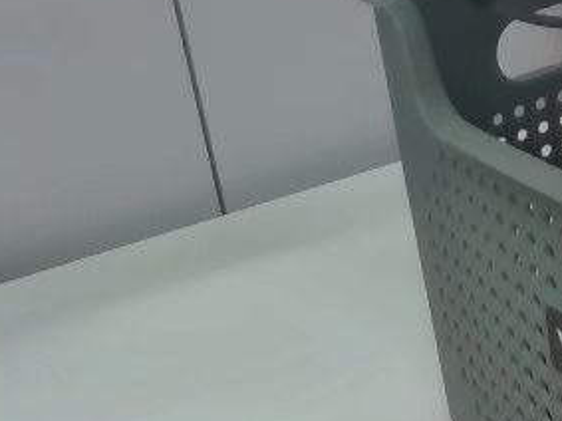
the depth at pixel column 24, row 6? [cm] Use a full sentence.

In camera coordinates, pixel column 24, row 6 has a depth of 74.0 centimetres.

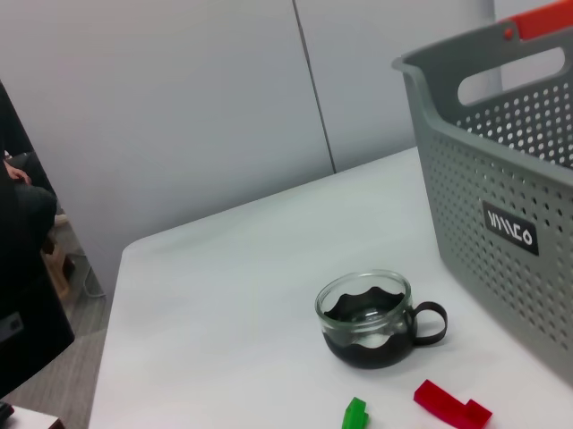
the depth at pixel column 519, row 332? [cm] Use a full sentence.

In camera coordinates, pixel column 519, row 332 has a depth of 39.1 centimetres.

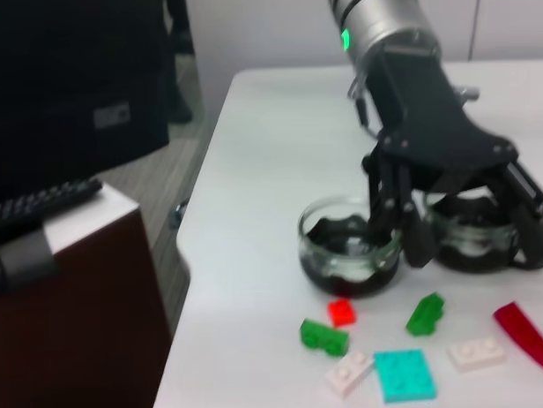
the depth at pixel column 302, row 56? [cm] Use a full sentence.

In camera coordinates, pixel column 302, row 56 has a depth of 78.6 centimetres.

